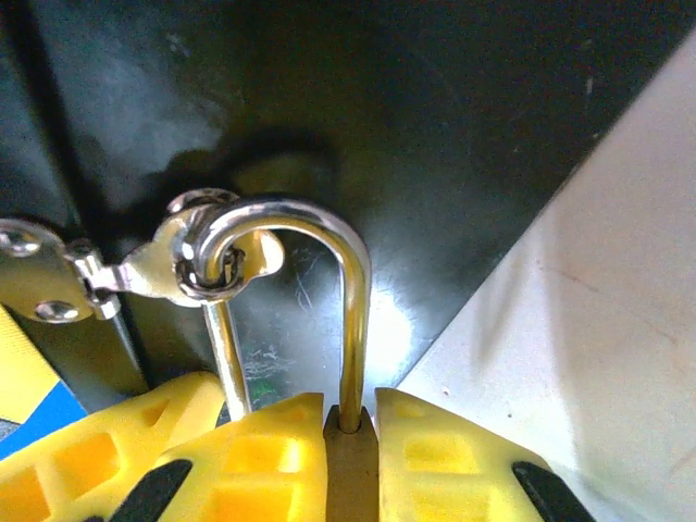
- Distance of the padlock @ (351,495) from the lens? A rough figure will do. Write numbers in words.
- Seven centimetres
- Compute the depth of pixel (336,429) in camera coordinates. A rough figure will do. Write numbers in words.
- Nine centimetres
- What depth does the camera see pixel (400,378) at? A rough figure will do. Write numbers in words.
- Thirteen centimetres
- Give me the range from the camera to pixel (474,337). A rough figure will do. Write numbers in words.
- Ten centimetres
- How far away from the viewer does pixel (300,181) sit? A rough figure will do. Write numbers in words.
- Seven centimetres
